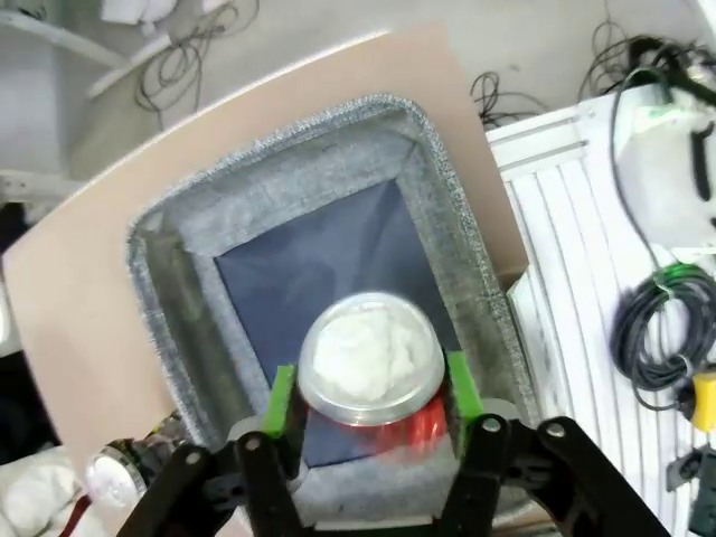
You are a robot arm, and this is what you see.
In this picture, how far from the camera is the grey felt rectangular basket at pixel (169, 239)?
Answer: 0.288 m.
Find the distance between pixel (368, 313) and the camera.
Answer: 0.136 m.
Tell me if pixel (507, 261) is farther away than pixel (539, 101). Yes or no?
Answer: No.
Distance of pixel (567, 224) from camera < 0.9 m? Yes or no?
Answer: Yes.
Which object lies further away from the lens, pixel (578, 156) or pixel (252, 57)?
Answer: Pixel (252, 57).
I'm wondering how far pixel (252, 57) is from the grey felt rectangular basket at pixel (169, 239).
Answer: 1.118 m.
